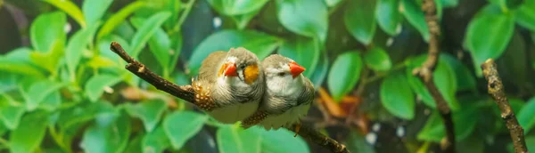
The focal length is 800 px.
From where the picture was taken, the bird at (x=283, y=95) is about 64.6 cm away.
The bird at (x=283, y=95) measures 3.8 cm across.
